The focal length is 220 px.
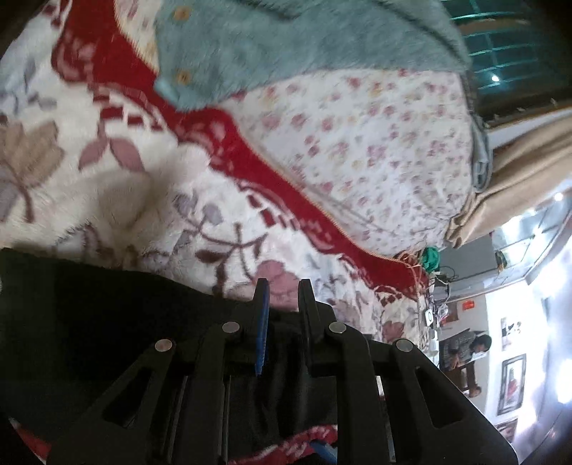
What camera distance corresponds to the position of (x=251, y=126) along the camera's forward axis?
0.344 meters

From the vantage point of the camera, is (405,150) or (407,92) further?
(405,150)

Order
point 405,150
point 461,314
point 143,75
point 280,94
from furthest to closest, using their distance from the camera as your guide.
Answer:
point 461,314 > point 405,150 > point 280,94 > point 143,75

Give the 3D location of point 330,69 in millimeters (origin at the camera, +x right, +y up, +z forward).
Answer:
(86, 299, 314)

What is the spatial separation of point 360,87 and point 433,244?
29.93 inches

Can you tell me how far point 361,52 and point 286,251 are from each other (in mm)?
388

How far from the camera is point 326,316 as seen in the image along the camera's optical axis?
90 mm

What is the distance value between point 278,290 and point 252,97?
0.980 feet

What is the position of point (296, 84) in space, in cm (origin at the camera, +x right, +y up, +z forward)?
(2.2, 25.5, 31.3)

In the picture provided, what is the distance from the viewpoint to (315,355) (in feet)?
0.233

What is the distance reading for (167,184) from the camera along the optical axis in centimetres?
17.4

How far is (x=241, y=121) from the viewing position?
334 millimetres

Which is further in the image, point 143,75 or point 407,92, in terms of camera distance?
point 407,92

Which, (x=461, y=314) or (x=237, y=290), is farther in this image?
(x=461, y=314)

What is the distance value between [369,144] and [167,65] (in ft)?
1.415

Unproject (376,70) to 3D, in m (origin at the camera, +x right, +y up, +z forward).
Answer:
(0.189, 0.329, 0.323)

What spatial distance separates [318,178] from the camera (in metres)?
0.446

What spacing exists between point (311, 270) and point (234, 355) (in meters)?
0.285

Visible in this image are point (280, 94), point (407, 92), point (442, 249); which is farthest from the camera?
point (442, 249)

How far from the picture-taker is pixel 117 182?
149mm

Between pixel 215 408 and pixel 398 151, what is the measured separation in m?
0.601

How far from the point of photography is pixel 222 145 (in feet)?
0.935

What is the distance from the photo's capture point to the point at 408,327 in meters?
0.588
